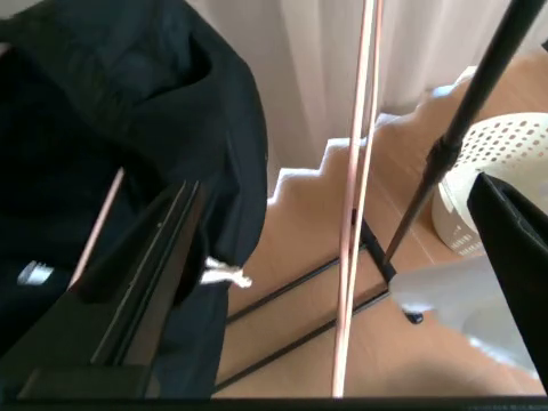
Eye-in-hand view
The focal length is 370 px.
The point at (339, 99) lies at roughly 1087 mm from the camera.
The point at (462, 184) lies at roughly 1164 mm from the camera.
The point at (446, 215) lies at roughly 972 mm from the camera.
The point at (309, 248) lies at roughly 1247 mm from the camera.
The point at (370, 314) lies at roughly 1132 mm from the camera.
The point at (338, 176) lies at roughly 1316 mm from the camera.
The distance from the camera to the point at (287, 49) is 746 mm.
